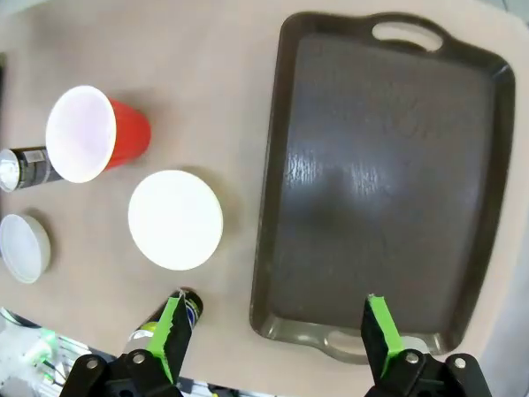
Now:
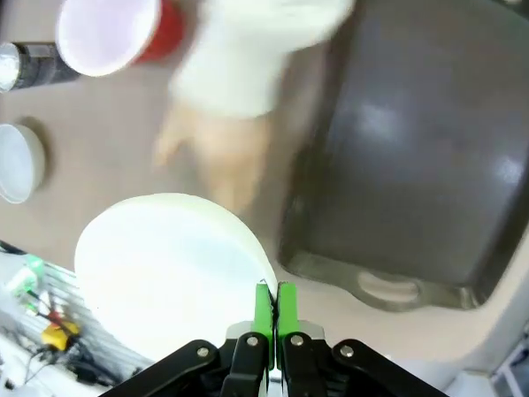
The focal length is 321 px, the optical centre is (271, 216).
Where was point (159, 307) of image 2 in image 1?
hidden
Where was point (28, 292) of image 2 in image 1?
[44, 362]
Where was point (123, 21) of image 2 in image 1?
[95, 138]
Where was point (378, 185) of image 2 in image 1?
[331, 251]
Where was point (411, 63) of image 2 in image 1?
[346, 136]
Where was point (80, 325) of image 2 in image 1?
hidden
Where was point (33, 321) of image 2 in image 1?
[50, 390]
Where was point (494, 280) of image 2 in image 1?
[464, 322]
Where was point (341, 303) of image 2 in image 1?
[318, 360]
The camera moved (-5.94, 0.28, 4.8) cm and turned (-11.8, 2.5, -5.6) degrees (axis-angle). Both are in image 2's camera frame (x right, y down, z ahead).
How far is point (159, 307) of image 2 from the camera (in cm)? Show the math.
Match in image 1: hidden, so can't triangulate
Estimated depth: about 17.3 cm
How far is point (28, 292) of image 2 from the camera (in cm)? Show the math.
Match in image 1: (44, 362)
Lens distortion: too large to triangulate
Estimated depth: about 61.5 cm
